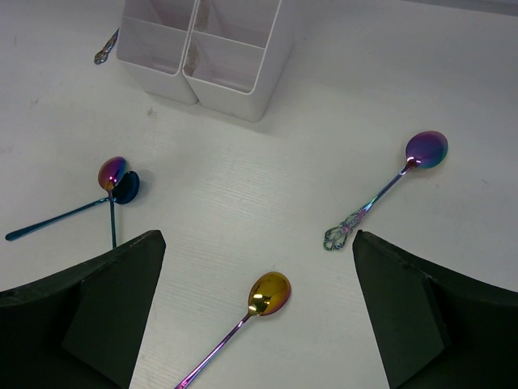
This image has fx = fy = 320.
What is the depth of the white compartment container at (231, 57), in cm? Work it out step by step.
Actual size ≈ 12.6 cm
Edges: (188, 40), (284, 64)
Size in the image = √((284 − 188)² + (64 − 40)²) = 99 px
Distance from the camera = focal length × actual size / size in the image = 320 × 12.6 / 99 = 40.7 cm
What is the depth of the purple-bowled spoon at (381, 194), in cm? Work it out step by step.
Actual size ≈ 19.7 cm
Edges: (326, 250), (442, 134)
Size in the image = √((442 − 326)² + (250 − 134)²) = 164 px
Distance from the camera = focal length × actual size / size in the image = 320 × 19.7 / 164 = 38.4 cm
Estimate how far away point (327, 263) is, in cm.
36.6
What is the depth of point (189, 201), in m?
0.41
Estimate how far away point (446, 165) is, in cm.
37.7
